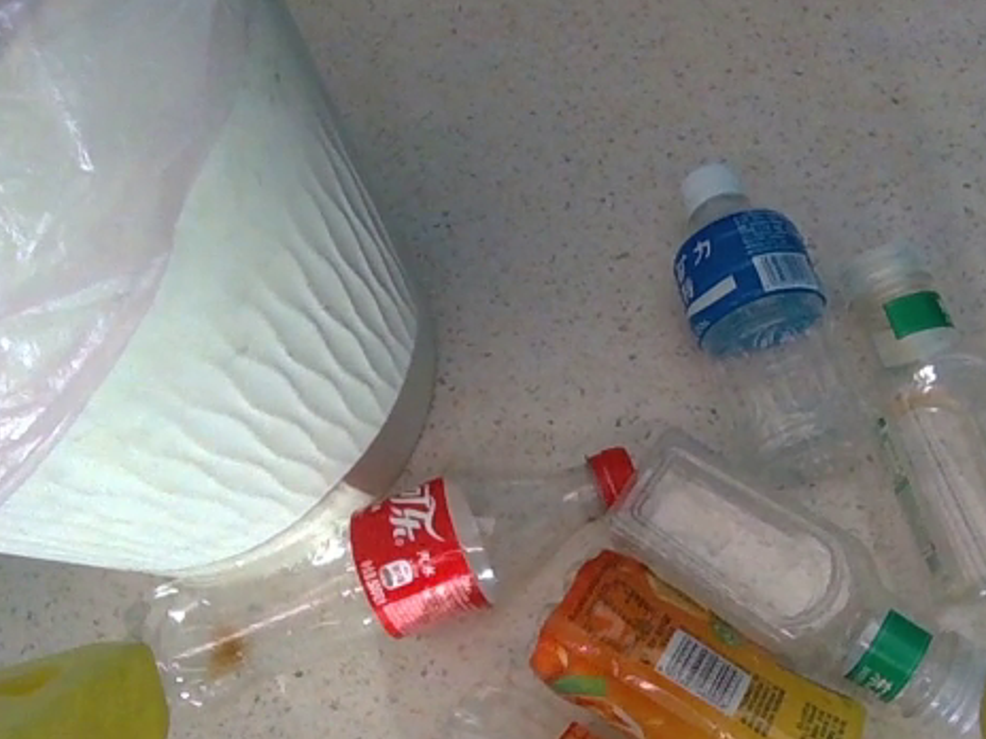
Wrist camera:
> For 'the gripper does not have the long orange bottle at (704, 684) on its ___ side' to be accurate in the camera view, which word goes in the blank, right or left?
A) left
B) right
A
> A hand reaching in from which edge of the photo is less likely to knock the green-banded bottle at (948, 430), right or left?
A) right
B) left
B
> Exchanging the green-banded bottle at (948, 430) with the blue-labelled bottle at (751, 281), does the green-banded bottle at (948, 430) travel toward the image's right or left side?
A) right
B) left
B
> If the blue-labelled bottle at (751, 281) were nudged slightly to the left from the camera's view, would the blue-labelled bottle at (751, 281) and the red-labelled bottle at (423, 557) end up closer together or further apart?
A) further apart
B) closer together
B
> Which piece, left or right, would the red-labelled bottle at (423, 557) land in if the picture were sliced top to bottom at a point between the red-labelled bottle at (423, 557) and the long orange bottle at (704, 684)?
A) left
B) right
A
